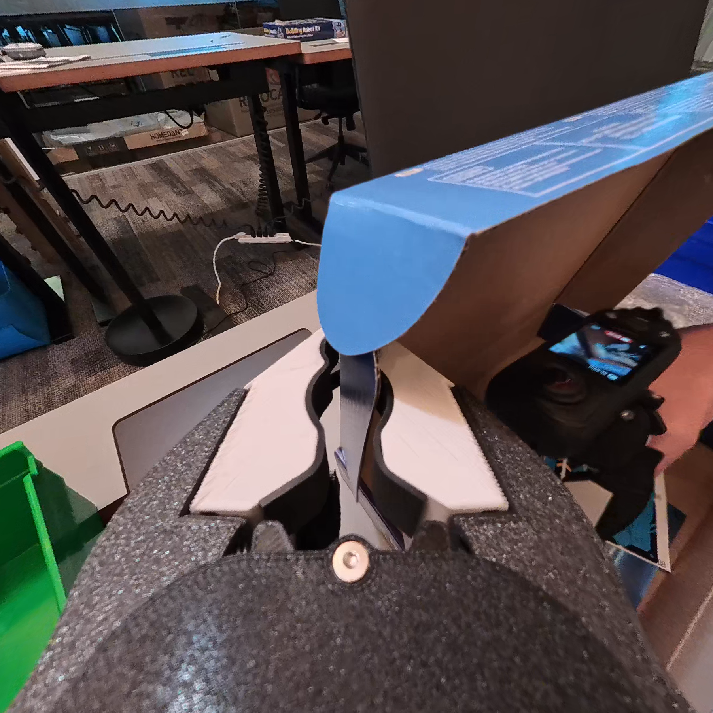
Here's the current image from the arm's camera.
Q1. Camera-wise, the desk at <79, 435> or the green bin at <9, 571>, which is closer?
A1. green bin

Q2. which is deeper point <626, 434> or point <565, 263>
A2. point <565, 263>

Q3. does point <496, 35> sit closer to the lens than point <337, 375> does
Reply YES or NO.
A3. NO.

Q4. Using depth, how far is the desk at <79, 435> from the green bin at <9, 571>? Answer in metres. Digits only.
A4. 0.126

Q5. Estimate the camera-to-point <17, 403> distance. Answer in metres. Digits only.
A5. 1.198

